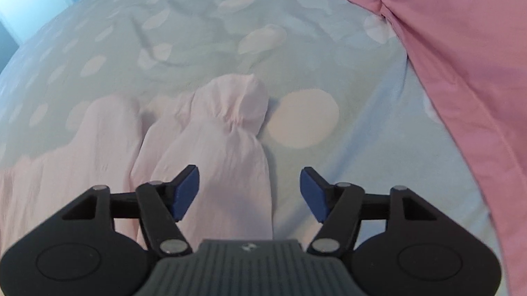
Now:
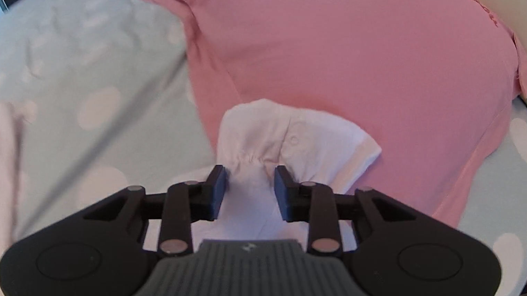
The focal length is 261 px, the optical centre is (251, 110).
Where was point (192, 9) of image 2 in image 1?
[385, 2]
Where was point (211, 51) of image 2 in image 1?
[439, 59]
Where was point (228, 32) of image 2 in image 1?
[466, 42]
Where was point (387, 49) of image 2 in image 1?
out of view
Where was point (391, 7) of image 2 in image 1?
out of view
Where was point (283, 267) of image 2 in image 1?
on the gripper
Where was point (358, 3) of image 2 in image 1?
out of view
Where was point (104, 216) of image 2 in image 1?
on the gripper
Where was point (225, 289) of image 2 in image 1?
on the gripper
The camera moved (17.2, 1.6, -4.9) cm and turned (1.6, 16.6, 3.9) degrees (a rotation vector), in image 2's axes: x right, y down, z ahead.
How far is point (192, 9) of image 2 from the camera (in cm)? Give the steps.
Same point in image 1: (385, 2)
Lens distortion: too large to triangulate
Depth ≈ 38.2 cm
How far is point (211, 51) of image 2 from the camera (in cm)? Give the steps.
Same point in image 1: (439, 59)
Lens distortion: too large to triangulate
Depth ≈ 31.3 cm
